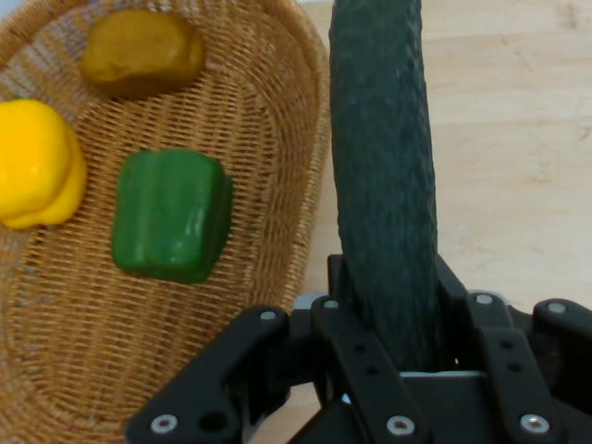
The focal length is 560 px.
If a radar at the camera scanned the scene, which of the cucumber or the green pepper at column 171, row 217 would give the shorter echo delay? The cucumber.
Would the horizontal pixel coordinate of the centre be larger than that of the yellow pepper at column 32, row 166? Yes.
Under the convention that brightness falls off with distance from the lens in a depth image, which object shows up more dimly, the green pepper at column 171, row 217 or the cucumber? The green pepper.
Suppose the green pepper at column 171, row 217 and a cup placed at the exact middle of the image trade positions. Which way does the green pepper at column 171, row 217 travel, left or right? Right.
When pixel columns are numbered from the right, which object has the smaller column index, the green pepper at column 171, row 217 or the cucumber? The cucumber.
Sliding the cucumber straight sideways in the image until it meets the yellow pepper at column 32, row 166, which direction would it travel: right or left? Left.
